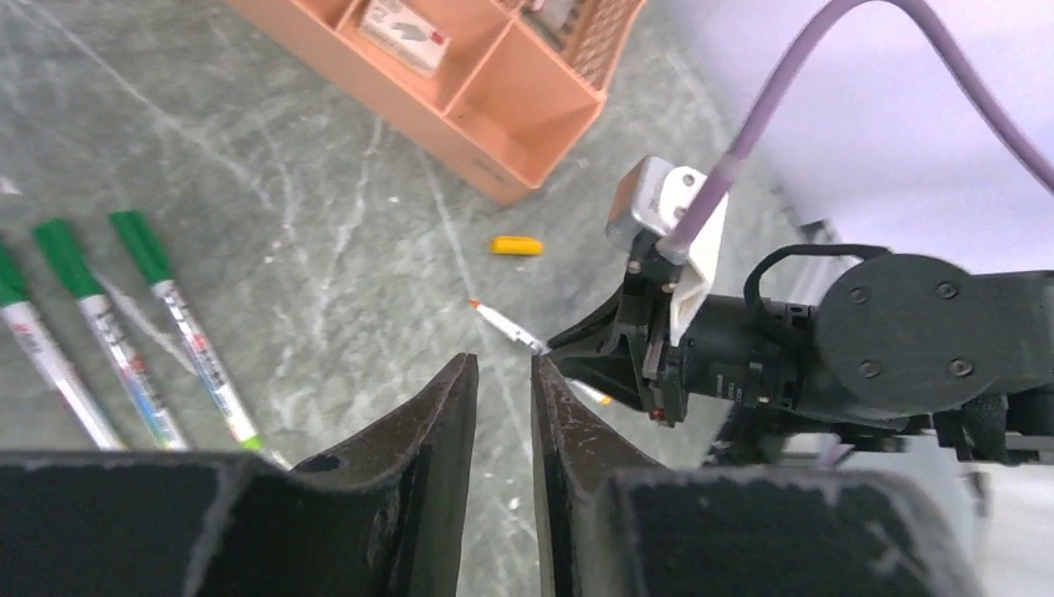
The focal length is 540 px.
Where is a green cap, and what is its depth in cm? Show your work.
Position in the image: (52, 235)
Endpoints: (46, 223), (86, 296)
Size in the image = sqrt((86 - 46)^2 + (296 - 223)^2) = 83 px
Actual size ≈ 3.8 cm
Depth = focal length * actual size / size in the image = 540 * 3.8 / 83 = 24.7 cm
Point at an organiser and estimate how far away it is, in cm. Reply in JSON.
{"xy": [499, 112], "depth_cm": 41.7}
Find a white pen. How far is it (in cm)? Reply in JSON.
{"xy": [502, 323], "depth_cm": 39.8}
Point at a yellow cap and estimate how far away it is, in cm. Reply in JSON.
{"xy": [506, 245], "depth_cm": 40.4}
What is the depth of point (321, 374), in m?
0.319
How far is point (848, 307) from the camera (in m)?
0.195
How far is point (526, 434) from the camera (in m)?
0.392
